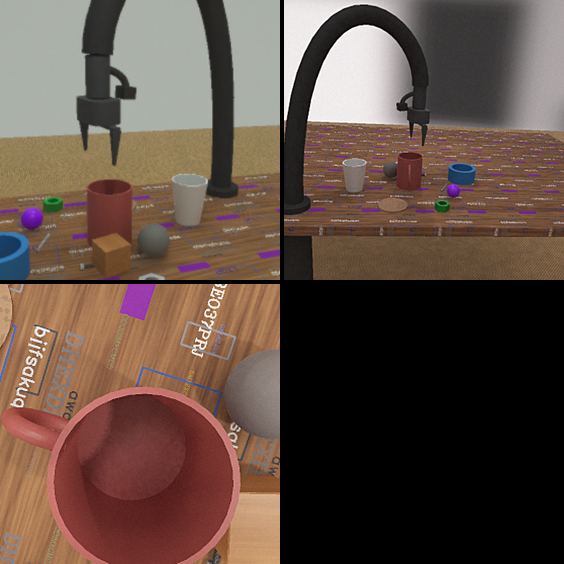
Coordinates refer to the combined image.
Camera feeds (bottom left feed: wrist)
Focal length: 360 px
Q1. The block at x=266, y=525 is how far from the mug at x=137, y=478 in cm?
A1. 8.9 centimeters

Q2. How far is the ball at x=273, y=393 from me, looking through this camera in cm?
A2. 21.3 centimeters

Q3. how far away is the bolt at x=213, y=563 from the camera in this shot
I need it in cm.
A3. 27.1 centimeters

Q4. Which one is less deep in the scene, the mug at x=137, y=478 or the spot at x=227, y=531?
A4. The spot at x=227, y=531

